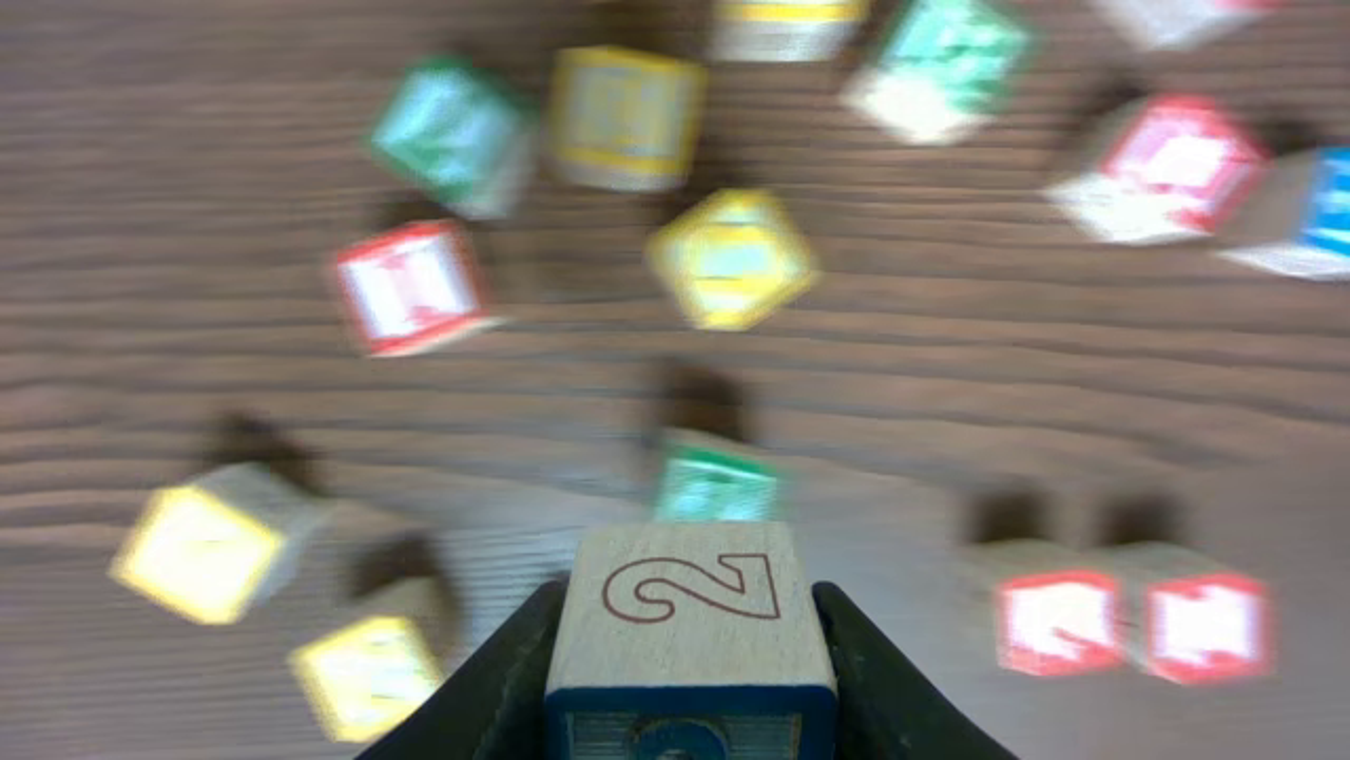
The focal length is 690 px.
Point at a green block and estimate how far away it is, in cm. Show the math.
Position in the image: (720, 486)
Endpoints: (663, 476), (777, 476)
Apparent size = 777 - 663 = 114 px
True size ≈ 3.2 cm
Depth = focal length × true size / apparent size = 690 × 3.2 / 114 = 19.4 cm
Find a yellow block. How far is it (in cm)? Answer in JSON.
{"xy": [199, 549], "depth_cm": 18.4}
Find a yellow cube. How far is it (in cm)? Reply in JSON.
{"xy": [629, 93], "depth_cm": 18.2}
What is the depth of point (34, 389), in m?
0.207
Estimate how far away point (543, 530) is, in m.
0.221
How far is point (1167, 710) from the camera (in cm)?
24.2
